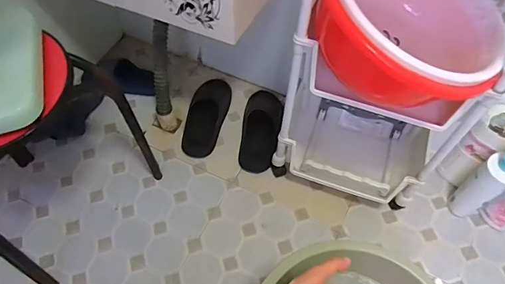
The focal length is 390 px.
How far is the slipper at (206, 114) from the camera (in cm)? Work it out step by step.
Edge pixels: (218, 78), (192, 158)
Physical size parallel to the image plane ≈ 23.2 cm
Size in the image = √((218 − 192)² + (158 − 78)²) = 84 px
Distance from the camera = focal length × physical size / size in the image = 390 × 23.2 / 84 = 107.7 cm
